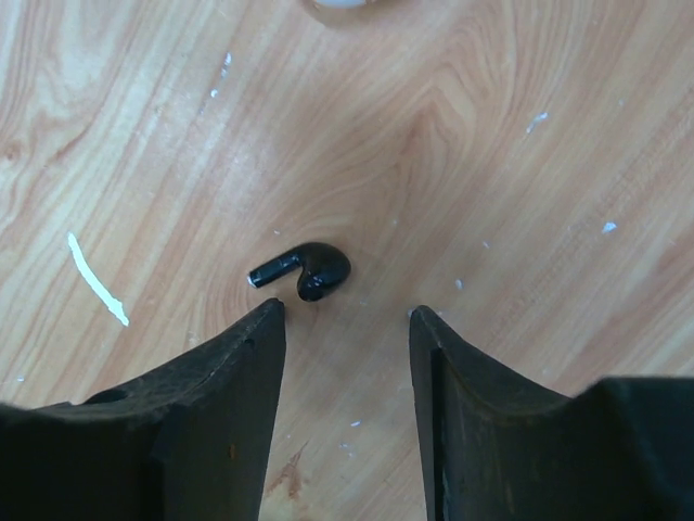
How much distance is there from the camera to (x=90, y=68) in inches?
5.10

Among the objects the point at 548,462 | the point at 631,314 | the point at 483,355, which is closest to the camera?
the point at 548,462

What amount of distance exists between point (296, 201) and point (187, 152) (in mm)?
34

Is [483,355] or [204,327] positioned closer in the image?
[483,355]

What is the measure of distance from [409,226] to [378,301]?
0.088 feet

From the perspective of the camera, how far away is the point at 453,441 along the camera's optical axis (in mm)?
79

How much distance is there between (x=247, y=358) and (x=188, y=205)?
0.193 feet

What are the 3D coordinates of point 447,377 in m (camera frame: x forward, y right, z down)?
(0.087, 0.019, 0.022)

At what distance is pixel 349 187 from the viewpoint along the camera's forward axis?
0.450 feet

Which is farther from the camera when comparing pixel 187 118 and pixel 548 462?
pixel 187 118

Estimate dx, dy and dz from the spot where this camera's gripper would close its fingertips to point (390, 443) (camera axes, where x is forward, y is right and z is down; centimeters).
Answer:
(2.1, 1.7, 5.0)

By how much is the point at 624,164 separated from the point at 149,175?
139 mm

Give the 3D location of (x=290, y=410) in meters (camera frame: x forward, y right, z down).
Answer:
(0.168, -0.020, 0.054)

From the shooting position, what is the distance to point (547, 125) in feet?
0.419

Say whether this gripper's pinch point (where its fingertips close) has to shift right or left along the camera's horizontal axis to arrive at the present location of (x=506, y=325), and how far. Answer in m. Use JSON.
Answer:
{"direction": "right", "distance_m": 0.053}

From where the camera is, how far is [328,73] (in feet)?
0.414

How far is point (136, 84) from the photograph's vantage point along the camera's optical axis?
5.13 inches

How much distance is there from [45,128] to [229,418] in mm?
104

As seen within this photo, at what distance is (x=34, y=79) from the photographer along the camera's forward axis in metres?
0.131

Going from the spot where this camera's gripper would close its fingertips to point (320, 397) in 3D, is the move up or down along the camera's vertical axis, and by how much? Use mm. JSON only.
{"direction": "down", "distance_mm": 31}

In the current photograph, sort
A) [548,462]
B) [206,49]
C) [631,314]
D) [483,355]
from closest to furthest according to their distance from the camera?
[548,462] → [483,355] → [206,49] → [631,314]

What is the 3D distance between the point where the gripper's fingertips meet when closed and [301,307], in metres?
0.015

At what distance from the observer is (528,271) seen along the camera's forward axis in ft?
0.471

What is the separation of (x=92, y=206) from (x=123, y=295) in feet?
0.099

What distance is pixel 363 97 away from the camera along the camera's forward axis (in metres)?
0.128

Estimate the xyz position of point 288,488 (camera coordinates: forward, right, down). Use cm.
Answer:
(18.1, -2.2, 8.9)
